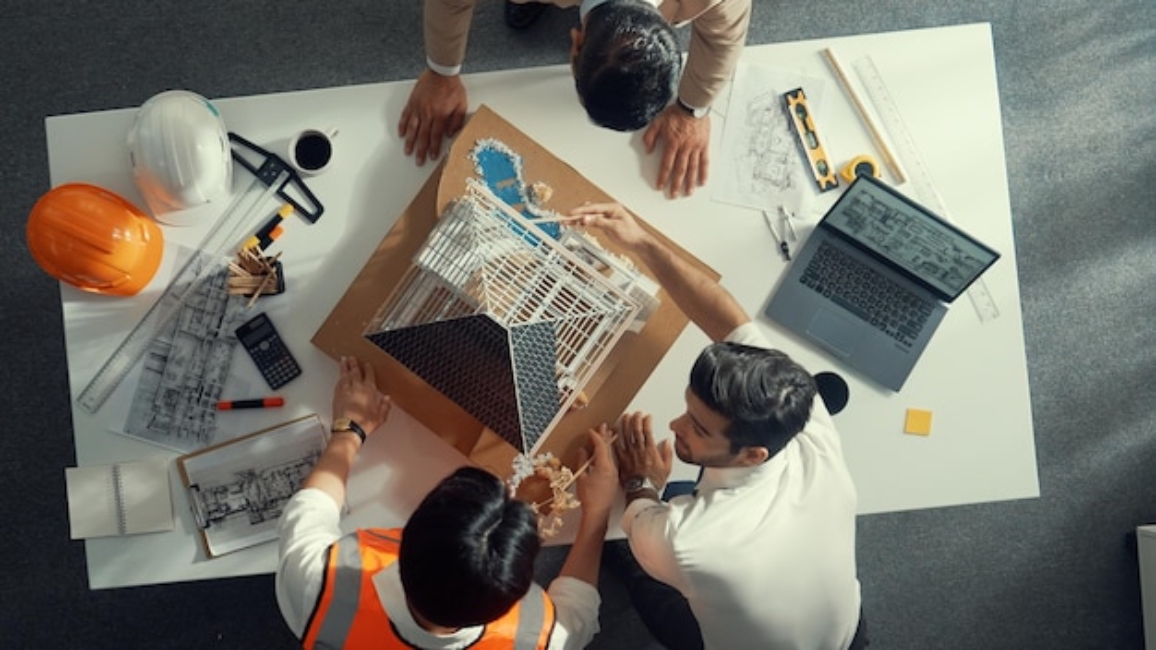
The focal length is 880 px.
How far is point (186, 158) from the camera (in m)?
1.593
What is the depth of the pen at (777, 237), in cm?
181.7
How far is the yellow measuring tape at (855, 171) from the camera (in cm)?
184.1
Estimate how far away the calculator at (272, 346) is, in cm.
171.6
